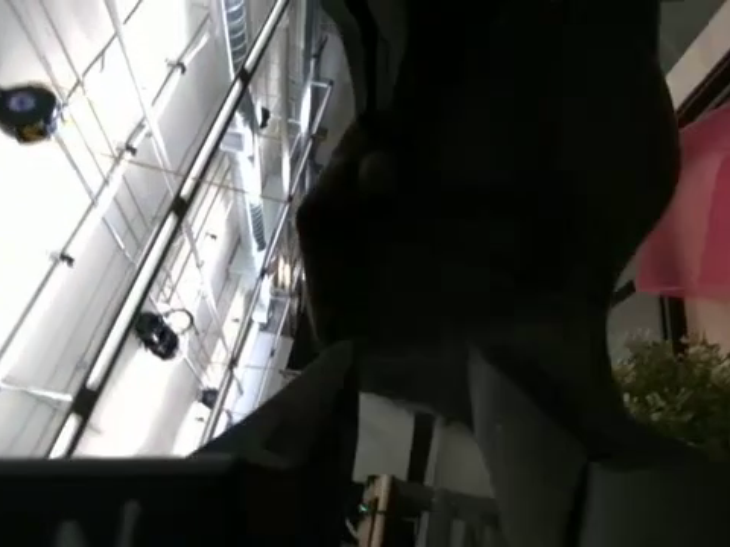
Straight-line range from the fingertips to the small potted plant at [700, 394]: 10.6 inches.
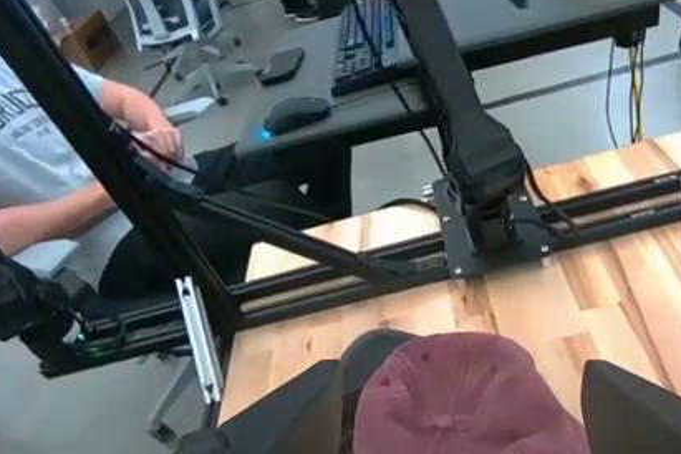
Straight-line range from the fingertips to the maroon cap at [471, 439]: 14.6 inches.
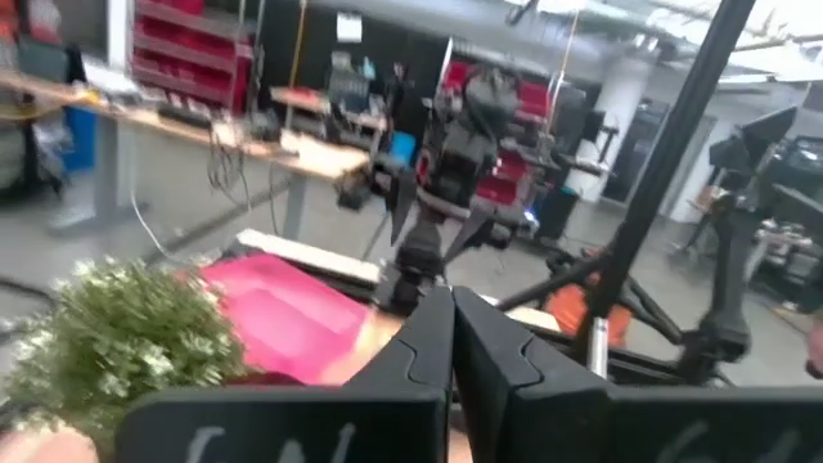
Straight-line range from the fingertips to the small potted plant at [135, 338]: 13.1 inches.
